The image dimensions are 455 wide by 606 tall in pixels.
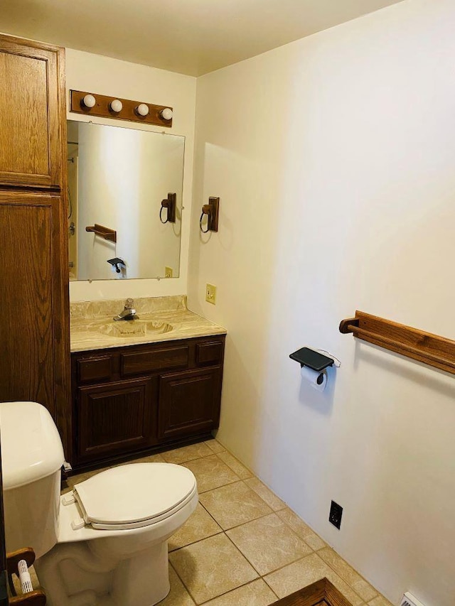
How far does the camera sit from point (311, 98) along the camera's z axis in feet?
6.44

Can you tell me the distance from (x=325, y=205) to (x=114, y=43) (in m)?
1.37

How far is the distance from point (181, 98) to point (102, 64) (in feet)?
1.67

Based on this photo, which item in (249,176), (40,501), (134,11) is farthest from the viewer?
(249,176)

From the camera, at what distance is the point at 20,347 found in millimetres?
1972

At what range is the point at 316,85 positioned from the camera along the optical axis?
1934 millimetres

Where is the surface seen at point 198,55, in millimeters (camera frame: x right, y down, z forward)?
(-151, -1300, 2322)

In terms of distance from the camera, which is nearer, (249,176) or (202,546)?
(202,546)

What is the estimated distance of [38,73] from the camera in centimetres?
181

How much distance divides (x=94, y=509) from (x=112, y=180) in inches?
72.4

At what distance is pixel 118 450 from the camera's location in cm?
250

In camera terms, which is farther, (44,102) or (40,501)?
(44,102)

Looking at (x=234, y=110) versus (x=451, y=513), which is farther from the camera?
(x=234, y=110)

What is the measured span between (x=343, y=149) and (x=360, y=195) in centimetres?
22

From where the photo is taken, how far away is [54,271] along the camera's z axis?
198cm

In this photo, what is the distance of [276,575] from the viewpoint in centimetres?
188

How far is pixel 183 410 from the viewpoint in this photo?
2676mm

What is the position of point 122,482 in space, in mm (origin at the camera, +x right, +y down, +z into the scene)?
(-398, 682, 1676)

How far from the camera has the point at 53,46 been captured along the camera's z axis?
1817 mm

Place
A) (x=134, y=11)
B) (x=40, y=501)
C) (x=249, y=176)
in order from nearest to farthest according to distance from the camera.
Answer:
(x=40, y=501), (x=134, y=11), (x=249, y=176)

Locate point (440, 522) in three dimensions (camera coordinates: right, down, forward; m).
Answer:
(0.75, 0.77, 1.55)

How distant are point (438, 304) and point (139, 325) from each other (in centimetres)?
176

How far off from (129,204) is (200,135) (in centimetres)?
63
